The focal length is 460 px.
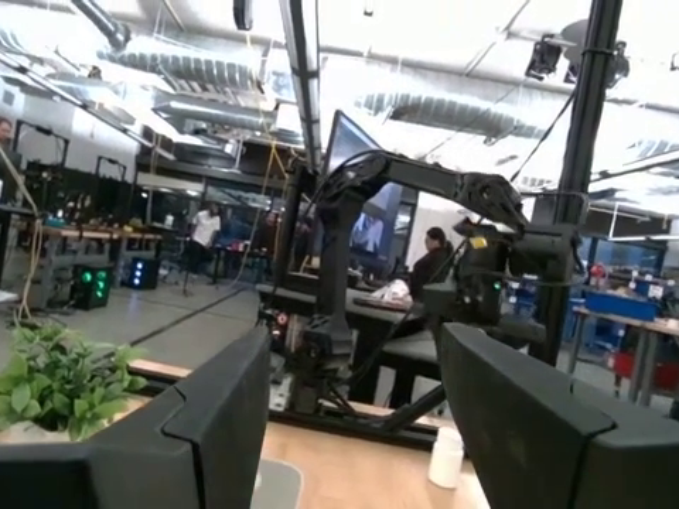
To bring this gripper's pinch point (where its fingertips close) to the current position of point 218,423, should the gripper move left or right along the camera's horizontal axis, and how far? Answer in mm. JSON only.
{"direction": "left", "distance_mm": 20}

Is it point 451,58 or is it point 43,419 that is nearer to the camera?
point 43,419

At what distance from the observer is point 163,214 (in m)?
5.72

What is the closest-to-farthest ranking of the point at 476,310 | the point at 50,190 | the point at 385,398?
the point at 476,310
the point at 385,398
the point at 50,190

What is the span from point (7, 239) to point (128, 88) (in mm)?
2261

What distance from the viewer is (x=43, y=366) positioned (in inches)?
16.75

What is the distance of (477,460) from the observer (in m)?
0.09

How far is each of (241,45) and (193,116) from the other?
4.775 feet

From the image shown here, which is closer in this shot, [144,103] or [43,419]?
[43,419]

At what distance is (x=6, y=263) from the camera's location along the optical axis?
460.8 cm

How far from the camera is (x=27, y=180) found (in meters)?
4.67

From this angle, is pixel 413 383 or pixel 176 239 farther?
pixel 176 239

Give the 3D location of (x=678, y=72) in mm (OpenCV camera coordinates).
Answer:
(2752, -1481, 3904)

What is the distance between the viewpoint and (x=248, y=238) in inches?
231.84

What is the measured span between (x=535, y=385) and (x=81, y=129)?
6.31m

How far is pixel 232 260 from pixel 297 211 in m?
4.69

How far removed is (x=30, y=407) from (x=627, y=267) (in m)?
6.08

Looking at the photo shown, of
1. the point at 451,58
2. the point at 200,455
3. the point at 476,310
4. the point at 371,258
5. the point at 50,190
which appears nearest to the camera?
the point at 200,455

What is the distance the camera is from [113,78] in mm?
5280

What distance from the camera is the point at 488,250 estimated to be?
61.0 centimetres

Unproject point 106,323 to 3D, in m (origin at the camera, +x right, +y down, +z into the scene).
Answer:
(-2.326, 0.686, 4.408)

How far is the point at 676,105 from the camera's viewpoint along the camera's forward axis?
4325 millimetres

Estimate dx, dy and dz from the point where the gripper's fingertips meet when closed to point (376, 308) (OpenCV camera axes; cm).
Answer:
(10.9, 14.6, 129.8)

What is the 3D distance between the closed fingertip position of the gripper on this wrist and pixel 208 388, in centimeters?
4.5

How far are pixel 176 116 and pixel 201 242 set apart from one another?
5.306 ft

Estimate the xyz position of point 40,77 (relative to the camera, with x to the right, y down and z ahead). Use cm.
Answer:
(-349.7, -207.8, 510.5)

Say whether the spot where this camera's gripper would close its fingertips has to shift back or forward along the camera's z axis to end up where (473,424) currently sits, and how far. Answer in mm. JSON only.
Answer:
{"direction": "back", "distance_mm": 20}
